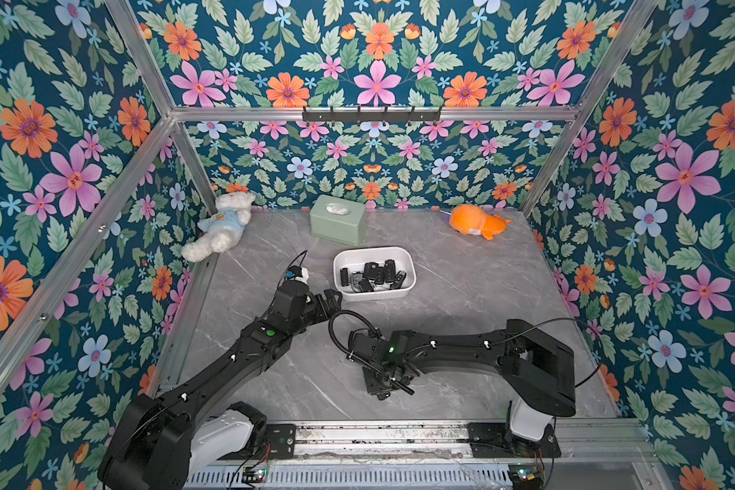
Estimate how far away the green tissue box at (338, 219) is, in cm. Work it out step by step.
Real span ≈ 19.4 cm
Edges: (309, 216), (366, 222)
Span in pixels = √((366 - 309)² + (222 - 216)²) = 57 px
Focal length ≈ 320 px
Depth = focal length · real span / span in pixels = 320 · 19.4 / 57 = 108.9 cm
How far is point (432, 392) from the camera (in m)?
0.827
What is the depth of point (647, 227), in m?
0.756
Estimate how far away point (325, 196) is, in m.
1.155
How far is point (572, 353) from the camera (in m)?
0.496
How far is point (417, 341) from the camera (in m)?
0.595
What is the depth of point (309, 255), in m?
1.099
